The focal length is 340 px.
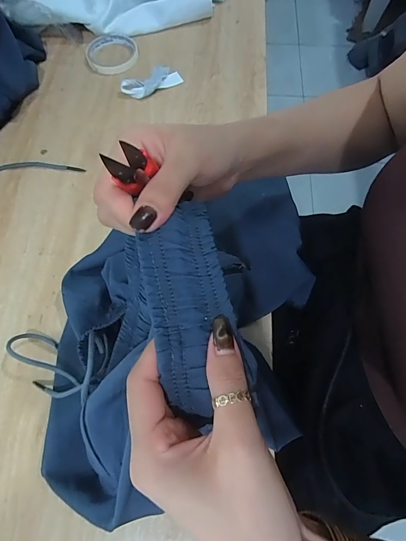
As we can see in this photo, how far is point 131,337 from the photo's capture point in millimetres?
302

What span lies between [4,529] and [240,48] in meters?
0.74

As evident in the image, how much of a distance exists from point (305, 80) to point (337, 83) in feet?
0.68

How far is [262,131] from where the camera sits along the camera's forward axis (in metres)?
0.26

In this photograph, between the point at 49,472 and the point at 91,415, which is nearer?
the point at 91,415

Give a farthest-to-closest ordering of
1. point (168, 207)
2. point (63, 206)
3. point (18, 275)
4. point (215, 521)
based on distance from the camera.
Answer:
point (63, 206) → point (18, 275) → point (168, 207) → point (215, 521)

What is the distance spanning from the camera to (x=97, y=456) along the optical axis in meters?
0.29

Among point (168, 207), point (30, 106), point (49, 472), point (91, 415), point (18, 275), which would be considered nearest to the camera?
point (168, 207)

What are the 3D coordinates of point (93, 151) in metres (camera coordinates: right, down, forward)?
(-0.163, -0.177, 0.505)

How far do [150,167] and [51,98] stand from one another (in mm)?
482

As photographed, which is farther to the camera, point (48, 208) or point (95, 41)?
point (95, 41)

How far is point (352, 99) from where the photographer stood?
319 millimetres

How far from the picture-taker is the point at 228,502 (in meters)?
0.15

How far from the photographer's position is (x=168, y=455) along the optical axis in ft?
0.50

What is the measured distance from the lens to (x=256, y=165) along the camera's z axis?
26.6 cm

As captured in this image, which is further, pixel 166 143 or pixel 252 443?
pixel 166 143

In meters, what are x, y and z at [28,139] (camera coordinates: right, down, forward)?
(-0.265, -0.199, 0.515)

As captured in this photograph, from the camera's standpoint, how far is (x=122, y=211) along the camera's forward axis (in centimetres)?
19.0

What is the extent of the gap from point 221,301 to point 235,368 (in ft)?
0.13

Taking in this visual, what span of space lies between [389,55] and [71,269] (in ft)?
5.74

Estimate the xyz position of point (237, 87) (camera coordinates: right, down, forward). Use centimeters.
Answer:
(5.6, -30.2, 55.9)

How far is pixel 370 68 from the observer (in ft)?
5.32

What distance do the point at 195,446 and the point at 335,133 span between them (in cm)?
28.1
